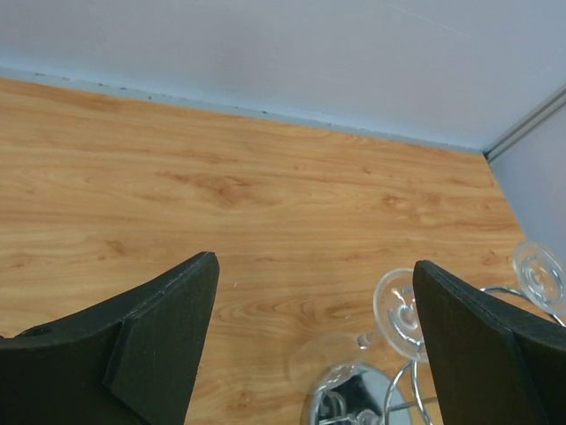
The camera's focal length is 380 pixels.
The camera is separated from point (535, 168) by 86 cm.
Straight-line distance, point (535, 168) to point (149, 330): 100 cm.
Along the camera's viewing axis, point (556, 310) is 30 cm out.
